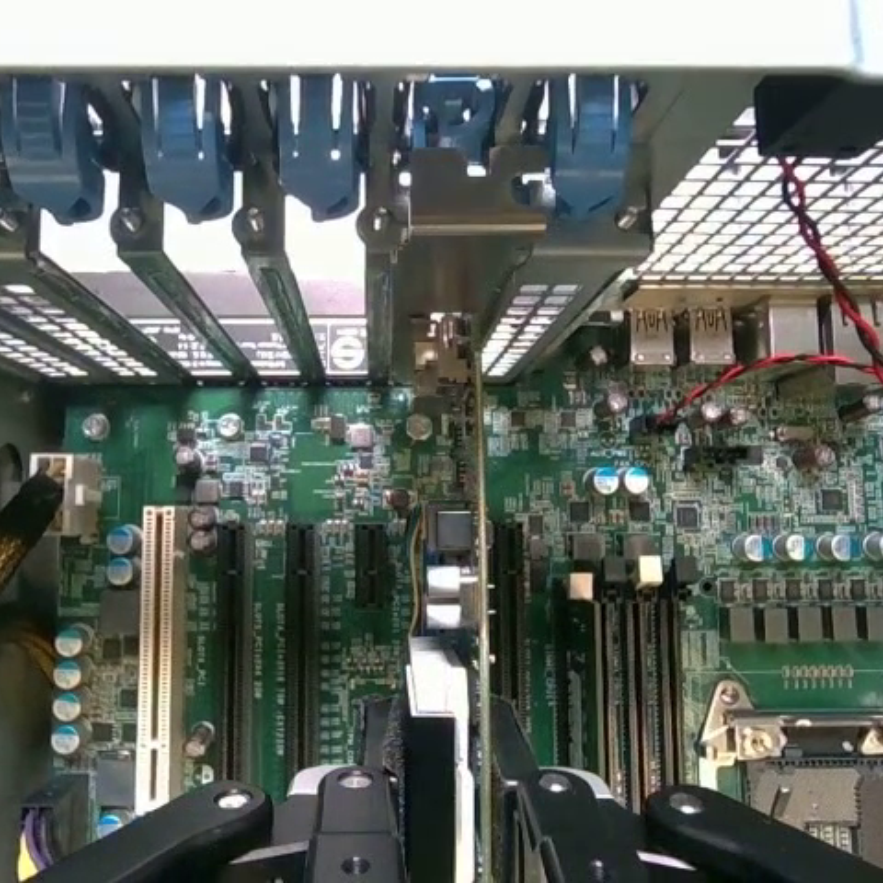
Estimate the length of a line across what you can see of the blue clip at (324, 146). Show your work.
True size ≈ 1.1 cm
Edge pixels: (279, 148), (356, 146)
Size in pixels = √((356 - 279)² + (148 - 146)²) = 77 px
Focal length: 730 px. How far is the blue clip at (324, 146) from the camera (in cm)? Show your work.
Depth = focal length · true size / size in pixels = 730 · 1.1 / 77 = 10.4 cm
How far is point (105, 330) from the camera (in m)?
0.165
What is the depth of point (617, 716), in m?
0.215
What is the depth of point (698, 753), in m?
0.215
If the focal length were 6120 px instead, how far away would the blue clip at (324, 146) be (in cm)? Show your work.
Depth = focal length · true size / size in pixels = 6120 · 1.1 / 77 = 87.4 cm
